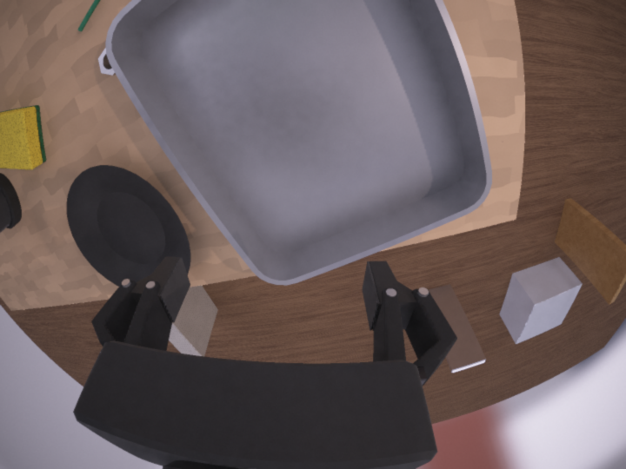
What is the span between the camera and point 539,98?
909 millimetres

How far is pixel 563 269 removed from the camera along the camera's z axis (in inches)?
53.47

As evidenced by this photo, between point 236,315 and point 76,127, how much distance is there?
1.611 meters

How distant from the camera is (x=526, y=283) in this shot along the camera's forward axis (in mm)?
1407

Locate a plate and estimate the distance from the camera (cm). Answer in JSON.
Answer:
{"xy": [123, 224], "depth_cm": 26.5}

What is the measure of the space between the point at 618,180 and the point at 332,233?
2.379 metres

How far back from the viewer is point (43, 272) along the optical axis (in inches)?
12.53

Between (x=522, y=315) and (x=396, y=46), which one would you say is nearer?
(x=396, y=46)

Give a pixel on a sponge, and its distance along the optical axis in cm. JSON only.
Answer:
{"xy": [23, 138], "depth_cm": 17.2}

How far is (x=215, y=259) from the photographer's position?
0.975 feet

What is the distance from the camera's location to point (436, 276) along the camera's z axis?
1502 mm

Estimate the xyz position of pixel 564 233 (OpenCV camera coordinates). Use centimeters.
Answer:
(160.7, -0.8, 125.9)

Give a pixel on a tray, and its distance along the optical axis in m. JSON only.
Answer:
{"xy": [309, 121], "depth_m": 0.215}

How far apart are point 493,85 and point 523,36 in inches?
47.92

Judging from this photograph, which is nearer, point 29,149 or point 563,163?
point 29,149

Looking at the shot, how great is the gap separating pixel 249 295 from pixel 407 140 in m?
1.479

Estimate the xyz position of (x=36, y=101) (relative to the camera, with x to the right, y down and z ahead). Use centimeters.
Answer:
(-31.6, -15.2, 17.6)

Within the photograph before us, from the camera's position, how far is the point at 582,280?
163.7cm

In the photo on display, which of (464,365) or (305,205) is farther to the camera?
(464,365)

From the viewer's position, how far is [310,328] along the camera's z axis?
5.696 ft
